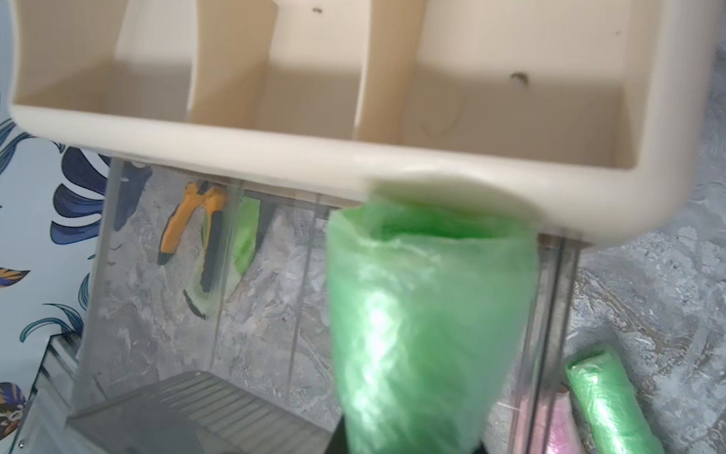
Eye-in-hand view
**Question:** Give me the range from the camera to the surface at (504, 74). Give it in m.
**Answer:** 0.087 m

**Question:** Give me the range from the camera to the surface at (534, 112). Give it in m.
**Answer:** 0.083 m

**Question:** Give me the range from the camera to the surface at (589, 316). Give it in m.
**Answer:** 0.264 m

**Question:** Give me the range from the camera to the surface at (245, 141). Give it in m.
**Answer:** 0.091 m

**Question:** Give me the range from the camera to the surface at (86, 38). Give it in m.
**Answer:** 0.145 m

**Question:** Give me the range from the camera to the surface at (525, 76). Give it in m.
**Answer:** 0.084 m

